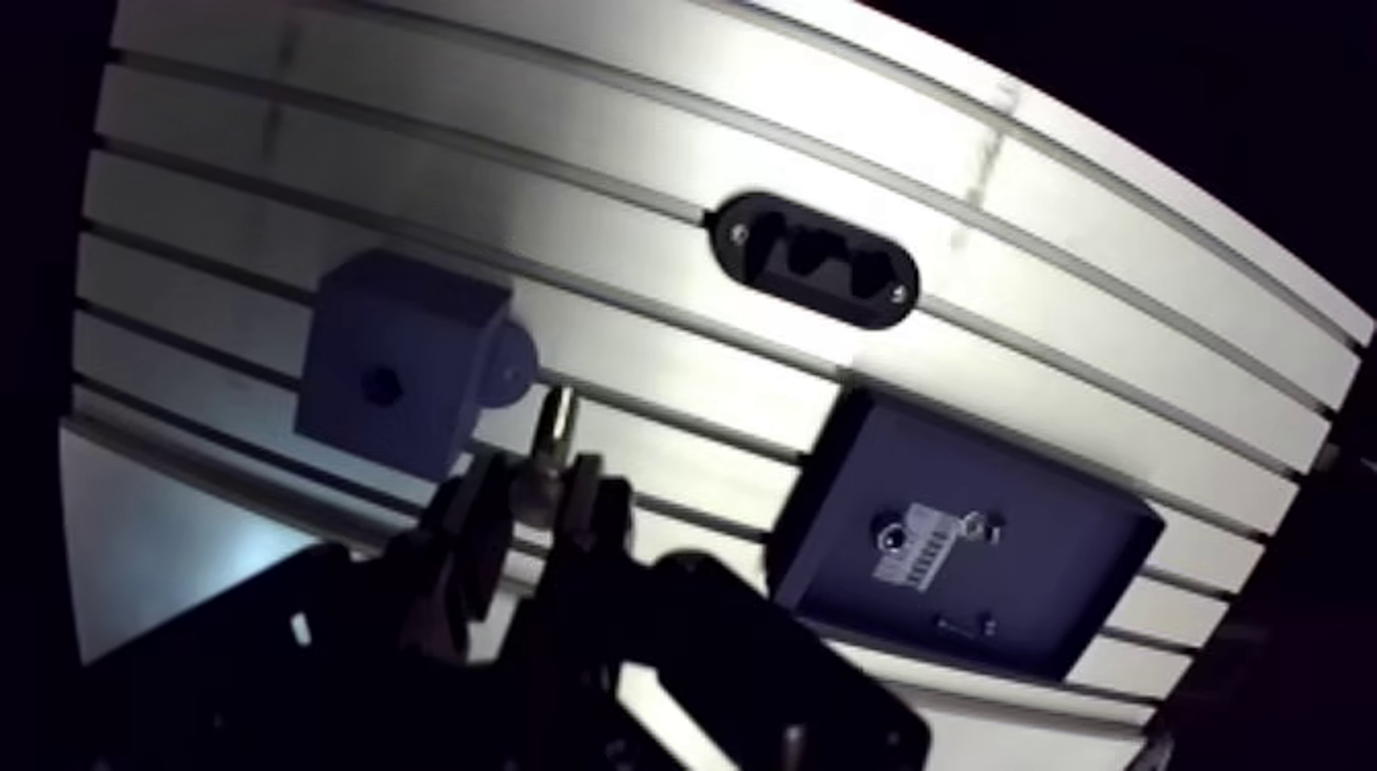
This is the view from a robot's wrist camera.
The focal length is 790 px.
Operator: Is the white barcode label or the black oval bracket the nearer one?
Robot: The black oval bracket.
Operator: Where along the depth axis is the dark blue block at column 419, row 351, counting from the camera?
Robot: About 310 millimetres.
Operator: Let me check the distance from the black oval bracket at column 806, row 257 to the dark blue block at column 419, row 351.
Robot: About 169 millimetres.
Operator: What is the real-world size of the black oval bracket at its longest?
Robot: About 106 millimetres.
